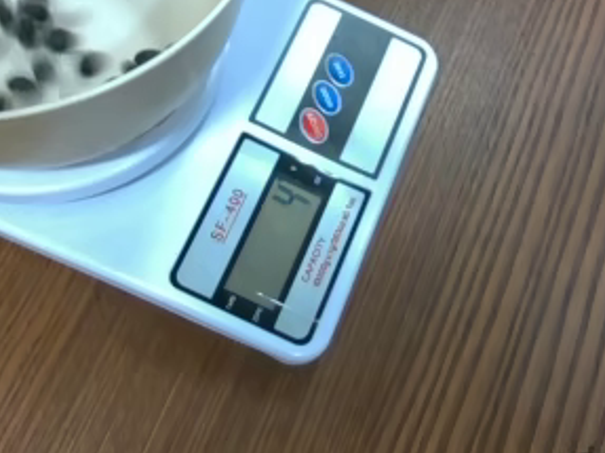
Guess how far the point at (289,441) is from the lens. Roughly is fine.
Approximately 25 cm.

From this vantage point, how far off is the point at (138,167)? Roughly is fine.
Close to 25 cm.

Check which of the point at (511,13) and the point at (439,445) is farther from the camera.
The point at (511,13) is further.

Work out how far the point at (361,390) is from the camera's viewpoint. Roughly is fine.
Depth: 26 cm.

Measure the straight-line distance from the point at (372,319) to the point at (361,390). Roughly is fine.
approx 3 cm

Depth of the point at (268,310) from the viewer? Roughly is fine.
Approximately 25 cm.

